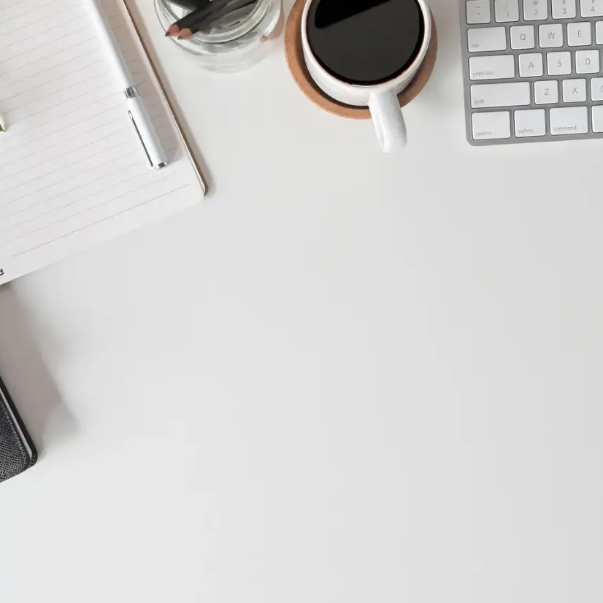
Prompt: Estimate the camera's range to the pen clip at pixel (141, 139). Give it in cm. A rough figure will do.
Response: 55 cm

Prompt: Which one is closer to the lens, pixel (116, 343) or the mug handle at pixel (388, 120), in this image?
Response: The mug handle at pixel (388, 120)

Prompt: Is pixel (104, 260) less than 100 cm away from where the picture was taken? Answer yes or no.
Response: Yes

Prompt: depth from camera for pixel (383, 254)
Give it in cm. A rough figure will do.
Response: 57 cm

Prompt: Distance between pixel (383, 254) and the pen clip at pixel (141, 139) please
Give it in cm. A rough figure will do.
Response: 15 cm

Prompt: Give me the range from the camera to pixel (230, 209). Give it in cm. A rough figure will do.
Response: 57 cm

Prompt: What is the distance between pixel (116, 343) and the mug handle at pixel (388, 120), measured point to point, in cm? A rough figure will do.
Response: 21 cm

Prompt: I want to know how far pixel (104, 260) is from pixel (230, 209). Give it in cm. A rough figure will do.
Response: 8 cm

